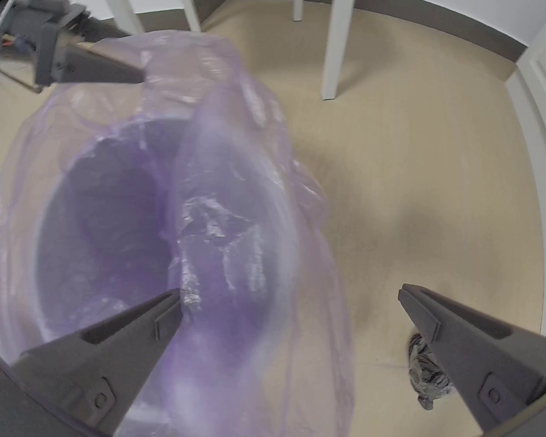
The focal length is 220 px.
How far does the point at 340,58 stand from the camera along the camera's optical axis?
0.330 m

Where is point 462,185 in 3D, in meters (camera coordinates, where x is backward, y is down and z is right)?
(-0.360, -0.054, 0.389)

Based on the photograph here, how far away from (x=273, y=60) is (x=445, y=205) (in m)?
0.531

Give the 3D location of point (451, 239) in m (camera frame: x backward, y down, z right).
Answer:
(-0.340, 0.051, 0.325)

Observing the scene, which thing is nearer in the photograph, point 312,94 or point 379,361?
point 379,361

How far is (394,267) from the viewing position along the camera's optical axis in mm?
342

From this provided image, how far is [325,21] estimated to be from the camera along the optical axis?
1.719 ft

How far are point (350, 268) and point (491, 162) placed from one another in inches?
16.82

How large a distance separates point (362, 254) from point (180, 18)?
818 millimetres

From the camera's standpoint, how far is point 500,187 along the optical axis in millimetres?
347

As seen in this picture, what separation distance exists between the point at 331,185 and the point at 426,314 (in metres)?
0.333

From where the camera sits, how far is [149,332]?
0.070m

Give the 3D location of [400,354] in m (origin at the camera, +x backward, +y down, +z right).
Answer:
(-0.306, 0.228, 0.198)

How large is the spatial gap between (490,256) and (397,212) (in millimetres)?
223

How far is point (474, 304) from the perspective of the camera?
30.5 centimetres

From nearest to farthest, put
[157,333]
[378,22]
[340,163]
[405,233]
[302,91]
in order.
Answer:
1. [157,333]
2. [405,233]
3. [340,163]
4. [302,91]
5. [378,22]

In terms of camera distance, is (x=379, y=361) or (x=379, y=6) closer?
(x=379, y=361)

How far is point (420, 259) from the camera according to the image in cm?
33.9

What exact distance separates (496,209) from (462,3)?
0.703 meters

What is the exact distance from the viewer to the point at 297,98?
0.443 m

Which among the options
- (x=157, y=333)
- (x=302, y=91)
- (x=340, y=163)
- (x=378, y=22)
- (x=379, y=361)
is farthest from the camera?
(x=378, y=22)

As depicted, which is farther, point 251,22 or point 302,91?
point 251,22

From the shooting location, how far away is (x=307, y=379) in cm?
31.0
